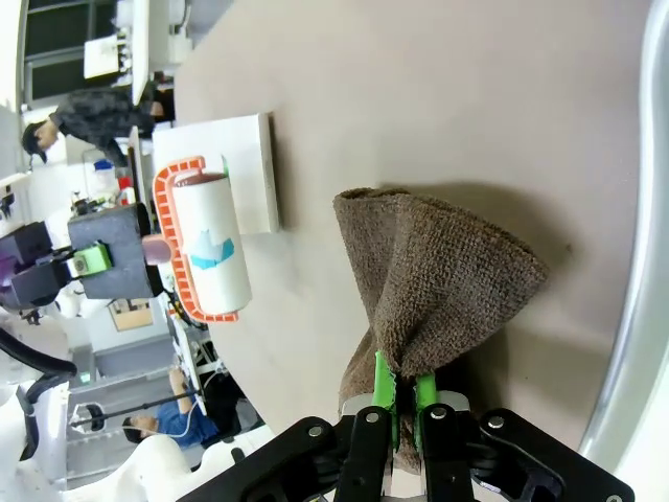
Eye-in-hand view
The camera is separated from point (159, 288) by 29.2 cm.
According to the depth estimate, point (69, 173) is 446.8 cm from the camera.
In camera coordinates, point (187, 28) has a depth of 324.2 cm.
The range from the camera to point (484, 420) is 9.4 cm.
